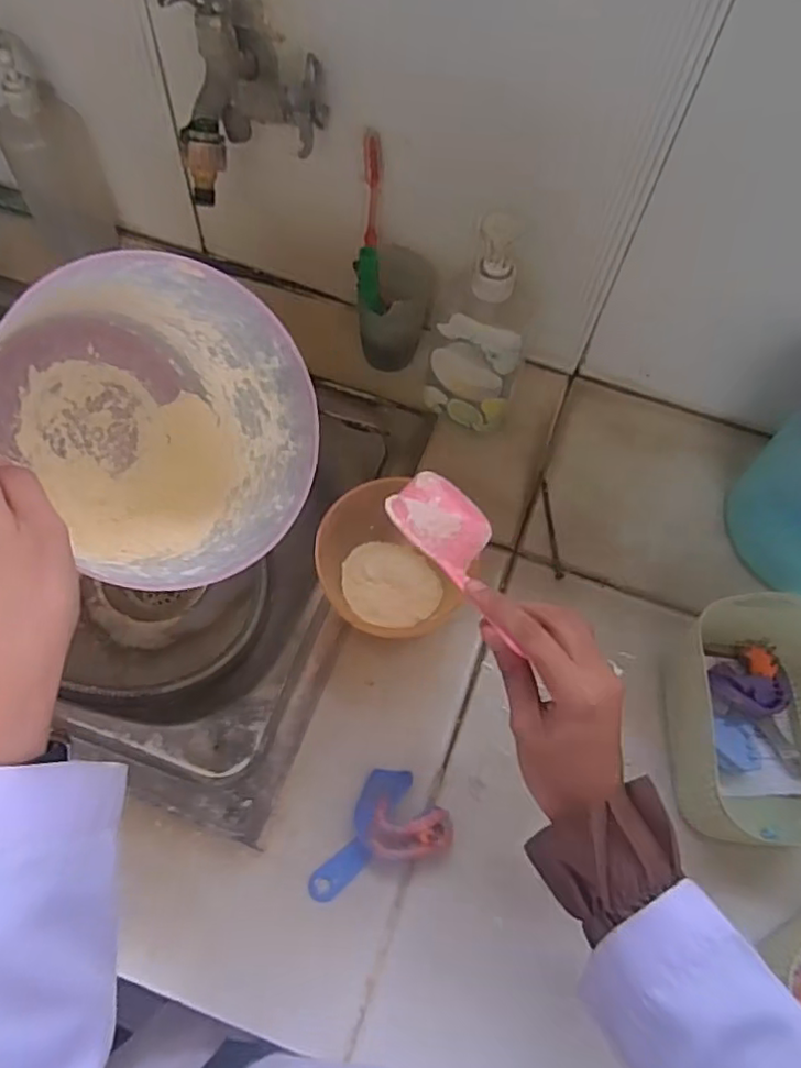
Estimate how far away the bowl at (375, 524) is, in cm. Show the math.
Edges: (353, 488), (417, 637)
True size ≈ 12.8 cm
Apparent size = √((417 - 353)² + (637 - 488)²) = 162 px
Focal length ≈ 690 px
Depth = focal length · true size / apparent size = 690 · 12.8 / 162 = 54.5 cm
